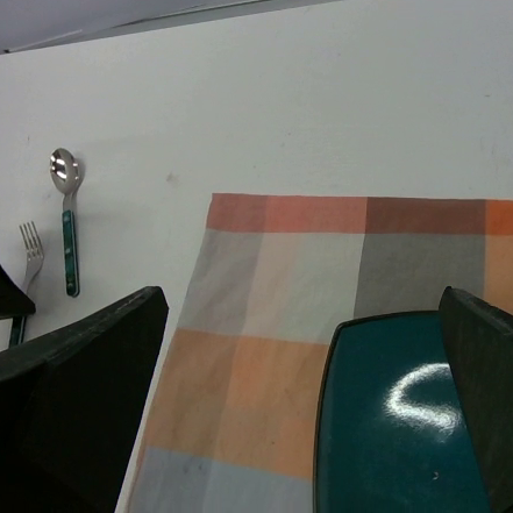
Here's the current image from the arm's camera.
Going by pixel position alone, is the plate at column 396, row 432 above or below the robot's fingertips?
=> below
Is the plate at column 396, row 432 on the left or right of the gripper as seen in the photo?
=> right
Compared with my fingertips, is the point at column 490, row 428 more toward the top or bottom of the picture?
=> bottom
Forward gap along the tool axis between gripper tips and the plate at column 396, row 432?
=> around 1.0 in
